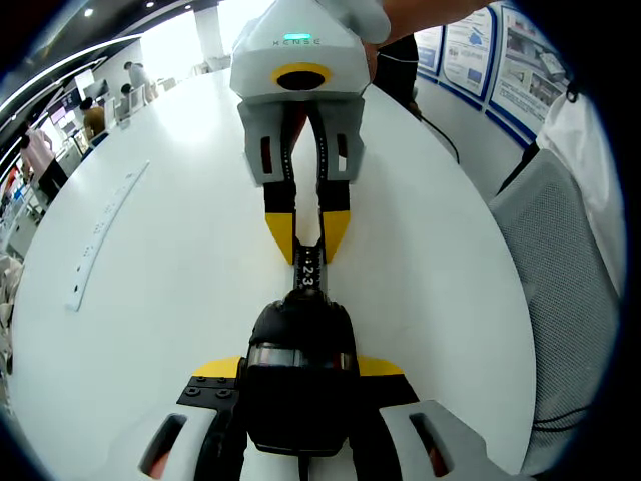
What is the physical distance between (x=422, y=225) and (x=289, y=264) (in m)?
0.149

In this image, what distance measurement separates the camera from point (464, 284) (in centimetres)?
17.0

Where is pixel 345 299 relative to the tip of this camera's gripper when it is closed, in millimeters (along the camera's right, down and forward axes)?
(27, -23, 51)

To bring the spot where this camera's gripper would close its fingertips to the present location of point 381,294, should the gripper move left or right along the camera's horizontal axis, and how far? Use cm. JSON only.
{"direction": "right", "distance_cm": 5.8}

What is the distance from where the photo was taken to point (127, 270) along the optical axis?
0.588 feet

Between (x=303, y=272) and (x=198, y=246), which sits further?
(x=198, y=246)

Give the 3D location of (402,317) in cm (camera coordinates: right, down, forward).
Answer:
(7.8, 5.2, 15.7)

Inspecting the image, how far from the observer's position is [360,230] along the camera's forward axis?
0.202 m

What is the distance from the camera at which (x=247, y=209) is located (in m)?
0.219

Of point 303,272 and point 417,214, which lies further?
point 417,214

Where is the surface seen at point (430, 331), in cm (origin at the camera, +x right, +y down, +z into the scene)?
(10.3, 6.5, 14.9)

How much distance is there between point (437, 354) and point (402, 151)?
0.295 metres

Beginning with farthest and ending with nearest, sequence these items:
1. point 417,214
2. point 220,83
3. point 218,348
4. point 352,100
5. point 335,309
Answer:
1. point 220,83
2. point 417,214
3. point 218,348
4. point 352,100
5. point 335,309

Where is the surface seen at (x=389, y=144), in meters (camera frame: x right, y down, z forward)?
(0.135, -0.182, 0.300)

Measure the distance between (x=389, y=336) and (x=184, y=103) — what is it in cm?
89.6

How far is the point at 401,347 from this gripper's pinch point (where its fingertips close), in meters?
0.077

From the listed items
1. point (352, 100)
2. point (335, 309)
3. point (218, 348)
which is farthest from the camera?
point (218, 348)

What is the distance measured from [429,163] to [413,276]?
21.8 cm

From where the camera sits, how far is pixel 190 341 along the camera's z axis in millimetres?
145

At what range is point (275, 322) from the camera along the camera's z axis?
3.23 inches

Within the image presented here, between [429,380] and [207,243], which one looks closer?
[429,380]

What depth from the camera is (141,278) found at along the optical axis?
0.573 feet

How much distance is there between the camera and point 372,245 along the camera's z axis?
194 mm

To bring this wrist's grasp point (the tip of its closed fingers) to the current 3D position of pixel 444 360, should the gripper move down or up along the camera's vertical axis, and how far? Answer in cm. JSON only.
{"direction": "down", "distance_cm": 3.0}

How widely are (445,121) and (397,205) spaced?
1.846 meters

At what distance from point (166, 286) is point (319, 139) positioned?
186 mm

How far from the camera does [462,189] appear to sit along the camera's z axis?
0.247m
